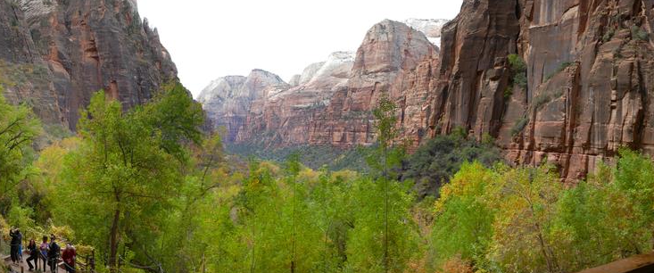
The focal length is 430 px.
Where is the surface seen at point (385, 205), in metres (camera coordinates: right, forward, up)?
(2.23, 16.62, -2.66)

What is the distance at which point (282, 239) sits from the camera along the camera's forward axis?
17.8 meters

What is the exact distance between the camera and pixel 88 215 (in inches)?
700

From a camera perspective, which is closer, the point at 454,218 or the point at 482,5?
the point at 454,218

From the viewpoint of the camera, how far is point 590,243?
50.3 feet

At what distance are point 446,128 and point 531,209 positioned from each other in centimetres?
4716

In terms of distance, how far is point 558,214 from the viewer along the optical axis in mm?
16446

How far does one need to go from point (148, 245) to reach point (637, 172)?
2178cm

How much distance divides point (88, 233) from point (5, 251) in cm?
312

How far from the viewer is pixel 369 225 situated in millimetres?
17146

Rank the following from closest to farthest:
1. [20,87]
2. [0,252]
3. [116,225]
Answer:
[0,252] < [116,225] < [20,87]

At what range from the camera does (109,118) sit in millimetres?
16744

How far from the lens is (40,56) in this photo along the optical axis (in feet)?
229

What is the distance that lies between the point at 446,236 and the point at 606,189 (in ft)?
31.4

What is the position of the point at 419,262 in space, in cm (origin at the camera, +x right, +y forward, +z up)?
(393, 1857, -539)

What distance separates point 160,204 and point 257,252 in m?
4.84

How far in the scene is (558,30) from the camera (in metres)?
45.6

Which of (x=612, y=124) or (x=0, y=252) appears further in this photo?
(x=612, y=124)

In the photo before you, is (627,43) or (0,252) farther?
(627,43)

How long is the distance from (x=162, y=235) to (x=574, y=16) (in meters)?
42.7

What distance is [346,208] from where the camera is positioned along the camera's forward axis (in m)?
23.5

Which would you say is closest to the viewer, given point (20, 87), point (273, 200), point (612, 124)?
point (273, 200)

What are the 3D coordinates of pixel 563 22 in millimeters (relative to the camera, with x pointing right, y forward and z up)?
(23933, 44812, 11565)
